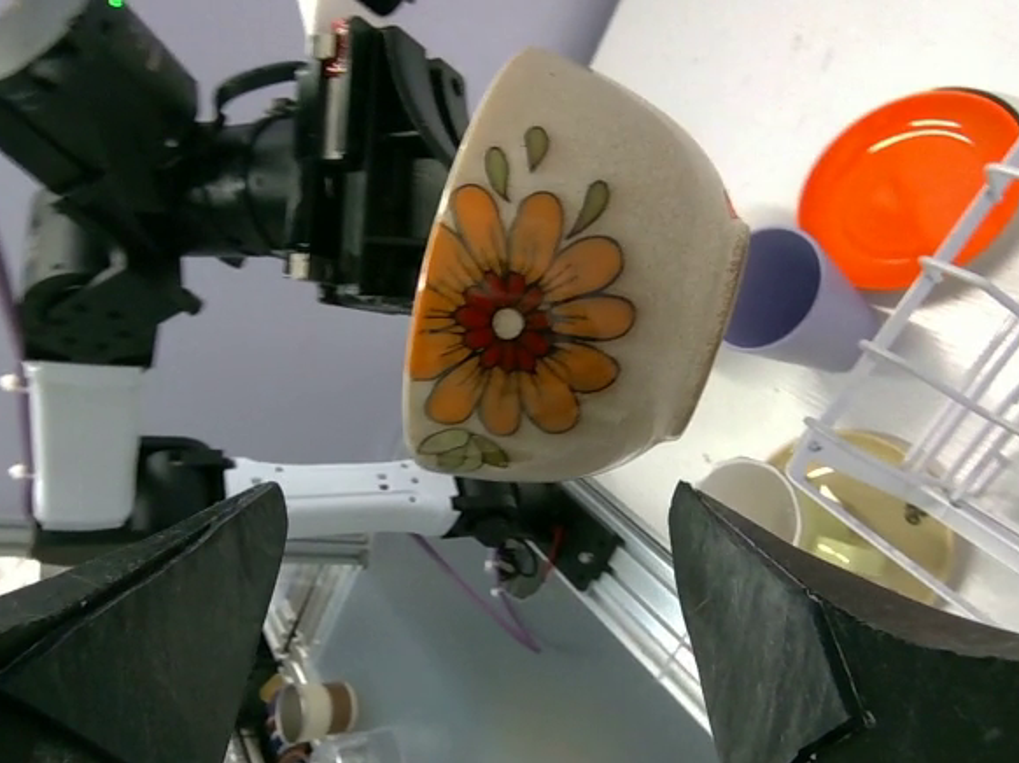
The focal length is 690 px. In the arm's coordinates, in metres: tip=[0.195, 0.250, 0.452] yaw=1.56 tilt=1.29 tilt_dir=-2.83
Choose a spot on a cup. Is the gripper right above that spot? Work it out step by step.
Cup: pixel (806, 322)
Going straight down, the gripper lands at: (1010, 569)
Error right in the image ~ -0.056 m
Error up in the image ~ 0.149 m
Image right, in the arm's axes = (cos(yaw), sin(yaw)) = (cos(1.56), sin(1.56)) = (0.011, 1.000)
Image up, in the arm's axes = (-sin(yaw), cos(yaw)) = (-1.000, 0.011)
Move = error right * image right + error up * image up = -0.056 * (0.011, 1.000) + 0.149 * (-1.000, 0.011) = (-0.150, -0.054) m
Goal = tip + move = (0.195, 0.250) + (-0.150, -0.054) = (0.045, 0.196) m
Length of the move = sqrt((-0.150)**2 + (-0.054)**2) = 0.159 m
Lined up (within 0.02 m)? 0.159 >= 0.02, so no
